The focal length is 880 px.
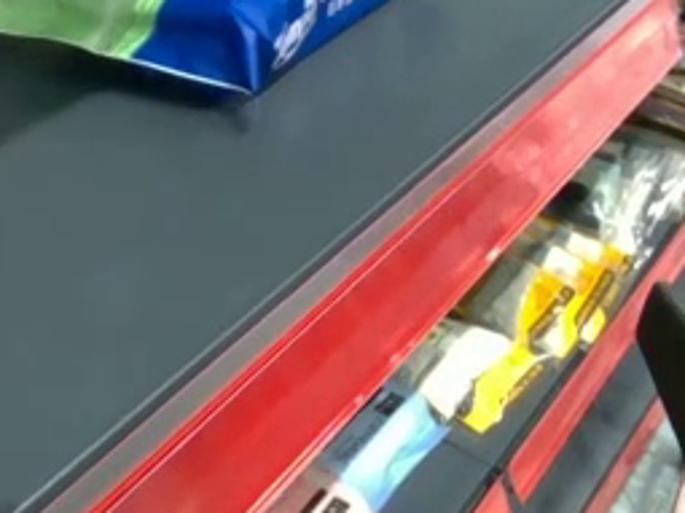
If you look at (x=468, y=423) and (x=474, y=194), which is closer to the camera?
(x=474, y=194)

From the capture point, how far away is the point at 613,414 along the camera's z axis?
131.6cm

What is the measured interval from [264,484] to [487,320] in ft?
2.04

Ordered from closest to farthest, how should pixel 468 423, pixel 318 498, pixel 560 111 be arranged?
1. pixel 560 111
2. pixel 318 498
3. pixel 468 423

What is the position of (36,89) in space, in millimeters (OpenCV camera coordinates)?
(-124, -68, 351)

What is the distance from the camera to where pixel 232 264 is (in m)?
0.27

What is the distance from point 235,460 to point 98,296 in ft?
0.21

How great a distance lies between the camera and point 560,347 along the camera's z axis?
2.797ft

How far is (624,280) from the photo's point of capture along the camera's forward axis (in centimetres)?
90.9

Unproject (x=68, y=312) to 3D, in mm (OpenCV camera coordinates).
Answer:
(-79, 16, 248)

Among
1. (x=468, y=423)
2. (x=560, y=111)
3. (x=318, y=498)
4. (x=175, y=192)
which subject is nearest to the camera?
(x=175, y=192)

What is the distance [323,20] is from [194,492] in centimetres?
22.6

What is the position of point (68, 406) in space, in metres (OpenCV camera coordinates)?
(-0.071, 0.039, 0.219)

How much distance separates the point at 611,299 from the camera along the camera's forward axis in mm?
891

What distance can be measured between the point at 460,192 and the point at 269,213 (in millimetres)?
75

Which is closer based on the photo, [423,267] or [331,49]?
[423,267]

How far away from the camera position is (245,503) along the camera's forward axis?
0.24 m

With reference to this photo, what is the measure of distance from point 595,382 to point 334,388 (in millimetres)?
657

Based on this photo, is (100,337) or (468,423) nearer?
(100,337)

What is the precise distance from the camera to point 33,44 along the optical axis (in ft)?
1.25

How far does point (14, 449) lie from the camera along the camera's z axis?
207 mm

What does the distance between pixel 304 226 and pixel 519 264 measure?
0.61m

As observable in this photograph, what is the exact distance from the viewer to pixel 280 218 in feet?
0.95
